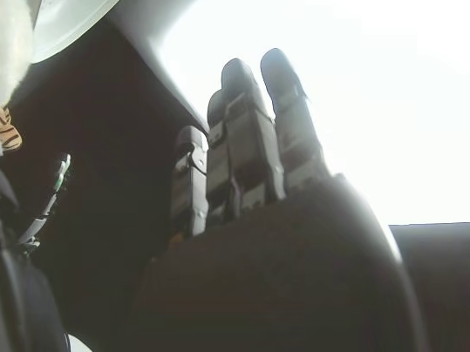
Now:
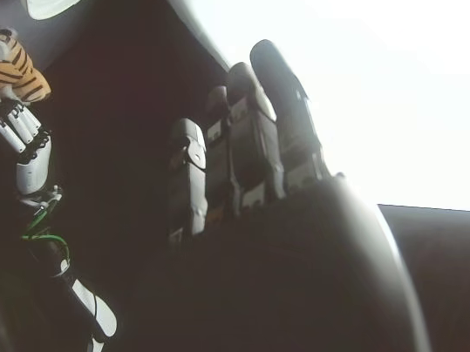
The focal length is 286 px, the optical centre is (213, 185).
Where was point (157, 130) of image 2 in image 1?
[124, 164]
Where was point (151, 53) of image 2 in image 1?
[119, 95]
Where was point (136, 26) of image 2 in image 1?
[105, 70]
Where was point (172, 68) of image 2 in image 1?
[139, 108]
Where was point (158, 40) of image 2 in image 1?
[126, 83]
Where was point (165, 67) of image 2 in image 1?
[132, 107]
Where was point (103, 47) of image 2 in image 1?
[72, 87]
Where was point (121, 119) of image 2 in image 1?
[88, 154]
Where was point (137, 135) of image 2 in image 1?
[103, 169]
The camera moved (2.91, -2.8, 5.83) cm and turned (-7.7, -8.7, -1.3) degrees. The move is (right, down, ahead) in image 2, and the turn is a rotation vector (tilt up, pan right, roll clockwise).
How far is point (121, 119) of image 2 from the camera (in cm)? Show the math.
Match in image 1: (88, 154)
Lens distortion: small
With the camera's turn undone = (88, 154) rotated by (7.7, 8.7, 1.3) degrees = (136, 115)
Shift in x = 136 - 121 = 15 px
Pixels from centre = 136 - 213 = -77 px
Depth = (focal length * move right - pixels from centre * move ahead) / shift = (286 * 2.91 - (-77) * 5.83) / 15 = (832.26 - (-448.91)) / 15 = 1281.17 / 15 = 85.4 cm
